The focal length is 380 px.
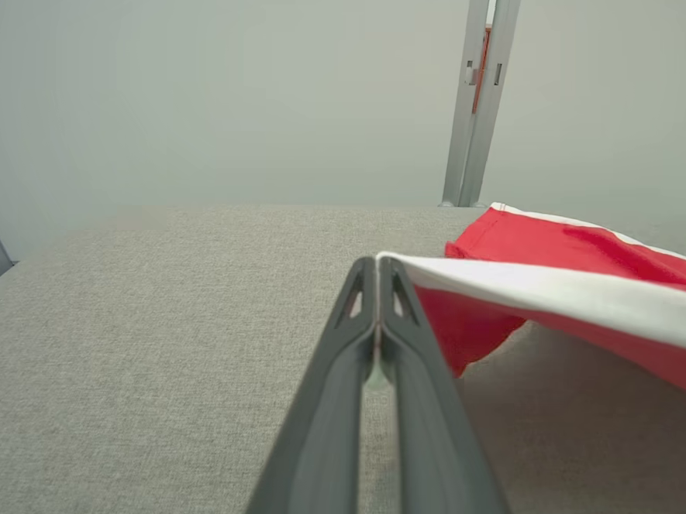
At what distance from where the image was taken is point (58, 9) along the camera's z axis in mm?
597

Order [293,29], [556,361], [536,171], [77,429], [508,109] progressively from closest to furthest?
[77,429]
[556,361]
[293,29]
[508,109]
[536,171]

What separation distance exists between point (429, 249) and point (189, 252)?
0.22 meters

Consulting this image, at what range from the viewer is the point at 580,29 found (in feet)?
1.90

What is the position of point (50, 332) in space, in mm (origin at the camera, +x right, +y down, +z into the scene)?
(-207, 54, 276)

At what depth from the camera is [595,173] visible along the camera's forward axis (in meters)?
0.71

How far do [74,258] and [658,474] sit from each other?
46.8 cm

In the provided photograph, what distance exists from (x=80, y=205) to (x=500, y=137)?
84.5 cm

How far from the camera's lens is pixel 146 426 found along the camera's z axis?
21.2cm

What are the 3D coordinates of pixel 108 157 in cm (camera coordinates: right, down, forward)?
(-44.4, -19.0, 73.2)

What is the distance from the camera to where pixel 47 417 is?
0.22 metres

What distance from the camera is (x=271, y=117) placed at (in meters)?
0.68

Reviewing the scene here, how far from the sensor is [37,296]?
31.8 cm

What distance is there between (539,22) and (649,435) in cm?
63.3

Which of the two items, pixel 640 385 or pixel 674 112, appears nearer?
pixel 640 385

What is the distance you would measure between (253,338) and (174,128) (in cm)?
58.1

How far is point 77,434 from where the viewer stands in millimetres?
209

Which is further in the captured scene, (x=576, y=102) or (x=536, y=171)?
(x=536, y=171)

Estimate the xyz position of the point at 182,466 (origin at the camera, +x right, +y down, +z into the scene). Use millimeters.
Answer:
(-80, 106, 194)

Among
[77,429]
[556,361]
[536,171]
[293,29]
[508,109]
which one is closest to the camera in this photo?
[77,429]

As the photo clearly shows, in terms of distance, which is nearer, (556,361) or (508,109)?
(556,361)

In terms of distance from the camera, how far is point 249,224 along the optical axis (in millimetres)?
403

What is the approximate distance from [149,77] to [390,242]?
559 mm
